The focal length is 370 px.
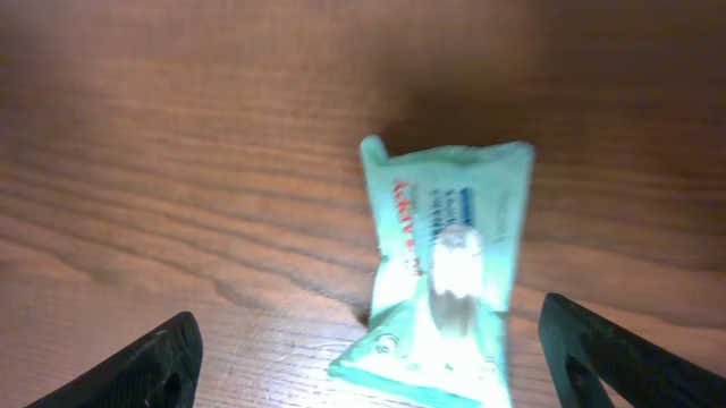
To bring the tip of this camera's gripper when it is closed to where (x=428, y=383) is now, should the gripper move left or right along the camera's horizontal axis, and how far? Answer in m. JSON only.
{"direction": "right", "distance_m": 0.029}

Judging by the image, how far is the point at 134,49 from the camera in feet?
0.714

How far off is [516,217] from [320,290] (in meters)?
0.104

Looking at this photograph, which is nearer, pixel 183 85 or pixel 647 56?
pixel 647 56

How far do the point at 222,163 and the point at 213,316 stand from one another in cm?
8.6

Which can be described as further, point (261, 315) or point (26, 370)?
point (26, 370)

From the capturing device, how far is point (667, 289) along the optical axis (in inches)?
6.59

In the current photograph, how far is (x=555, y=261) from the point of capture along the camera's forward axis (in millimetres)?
176

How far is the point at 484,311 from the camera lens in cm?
15.4

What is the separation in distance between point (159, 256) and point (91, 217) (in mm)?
52

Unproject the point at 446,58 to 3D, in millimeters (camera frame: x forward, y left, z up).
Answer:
(187, -44, 74)

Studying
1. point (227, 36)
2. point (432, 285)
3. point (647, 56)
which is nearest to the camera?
point (432, 285)

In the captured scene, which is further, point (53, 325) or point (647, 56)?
point (53, 325)

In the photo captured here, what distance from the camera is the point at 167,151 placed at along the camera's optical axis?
0.212 m

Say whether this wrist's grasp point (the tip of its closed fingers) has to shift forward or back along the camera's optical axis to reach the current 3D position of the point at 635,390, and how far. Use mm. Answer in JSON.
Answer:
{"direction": "back", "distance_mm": 33}

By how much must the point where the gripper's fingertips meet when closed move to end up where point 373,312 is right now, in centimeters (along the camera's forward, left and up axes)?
(7.4, -0.7, -1.6)

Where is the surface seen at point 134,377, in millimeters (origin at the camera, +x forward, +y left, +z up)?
(66, 41, -32)

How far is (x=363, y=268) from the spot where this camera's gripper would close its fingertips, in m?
0.096

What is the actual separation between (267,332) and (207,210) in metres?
0.076

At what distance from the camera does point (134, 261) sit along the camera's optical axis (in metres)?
0.214

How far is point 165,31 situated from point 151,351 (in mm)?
208

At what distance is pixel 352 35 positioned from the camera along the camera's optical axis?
196 millimetres

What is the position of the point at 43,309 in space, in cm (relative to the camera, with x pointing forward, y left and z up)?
(22.3, 19.3, -6.6)

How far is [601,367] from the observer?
7.2 cm

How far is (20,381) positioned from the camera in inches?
8.82

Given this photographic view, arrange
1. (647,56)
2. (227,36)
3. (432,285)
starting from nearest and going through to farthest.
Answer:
(432,285)
(647,56)
(227,36)
